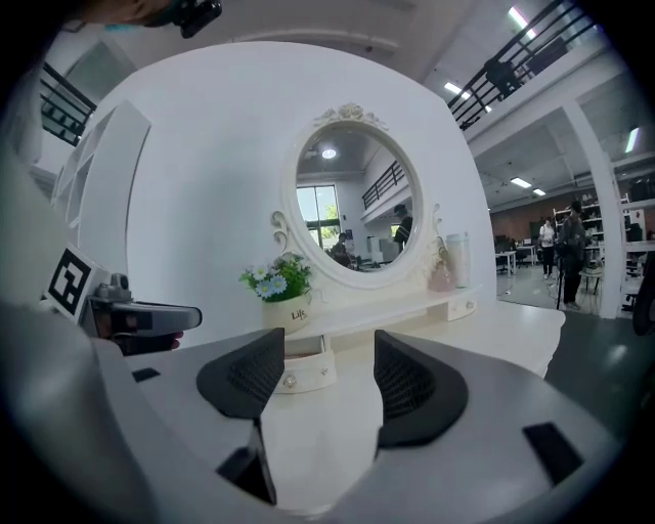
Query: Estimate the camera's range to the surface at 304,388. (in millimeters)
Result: The depth is 243 millimeters.
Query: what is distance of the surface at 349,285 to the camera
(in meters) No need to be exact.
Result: Its depth is about 0.46 meters.
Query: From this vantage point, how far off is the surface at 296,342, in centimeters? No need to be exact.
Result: It's about 33 centimeters away.
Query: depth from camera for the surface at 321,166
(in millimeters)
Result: About 491 millimeters.
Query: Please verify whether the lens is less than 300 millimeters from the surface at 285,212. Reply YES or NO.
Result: NO
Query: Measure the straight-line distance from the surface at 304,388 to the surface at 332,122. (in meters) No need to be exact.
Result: Straight line: 0.77 meters.
